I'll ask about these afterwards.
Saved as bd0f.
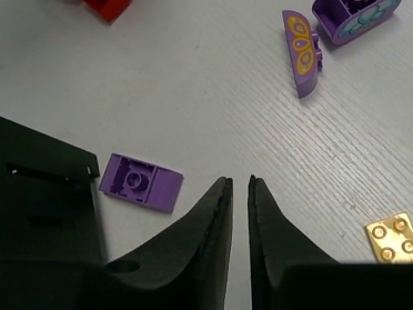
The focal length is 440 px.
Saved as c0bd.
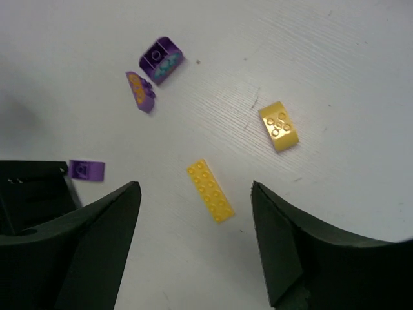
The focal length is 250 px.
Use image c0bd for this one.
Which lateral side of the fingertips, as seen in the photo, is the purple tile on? Left
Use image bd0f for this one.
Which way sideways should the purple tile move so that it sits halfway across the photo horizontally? Left
